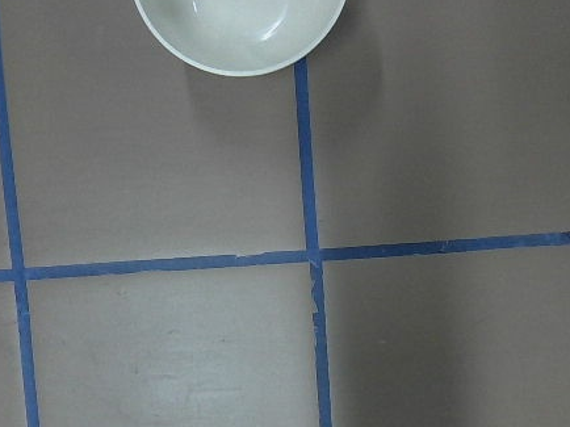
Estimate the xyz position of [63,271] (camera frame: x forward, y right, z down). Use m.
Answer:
(0.495, -0.179, 0.047)

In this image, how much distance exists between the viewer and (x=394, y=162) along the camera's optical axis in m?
0.482

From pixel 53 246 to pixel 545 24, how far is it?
42.7 centimetres

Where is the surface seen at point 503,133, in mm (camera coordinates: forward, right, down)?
(477, 172, -63)

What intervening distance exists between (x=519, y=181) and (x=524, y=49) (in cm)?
10.3

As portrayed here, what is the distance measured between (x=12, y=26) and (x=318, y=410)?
15.41 inches

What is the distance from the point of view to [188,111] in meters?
0.488

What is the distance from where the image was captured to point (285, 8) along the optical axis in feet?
1.572

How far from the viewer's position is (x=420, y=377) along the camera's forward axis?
484 millimetres

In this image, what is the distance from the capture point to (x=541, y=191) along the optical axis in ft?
1.563

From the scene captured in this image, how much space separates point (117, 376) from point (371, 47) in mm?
333

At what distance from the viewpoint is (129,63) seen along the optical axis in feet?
1.606

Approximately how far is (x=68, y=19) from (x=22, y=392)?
303 mm

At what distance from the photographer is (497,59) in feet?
1.564

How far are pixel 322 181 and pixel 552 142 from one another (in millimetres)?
183

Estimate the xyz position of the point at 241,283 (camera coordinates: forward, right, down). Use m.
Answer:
(0.489, -0.035, 0.056)

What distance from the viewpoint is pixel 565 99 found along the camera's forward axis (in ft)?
1.557

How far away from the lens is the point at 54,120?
1.618 feet
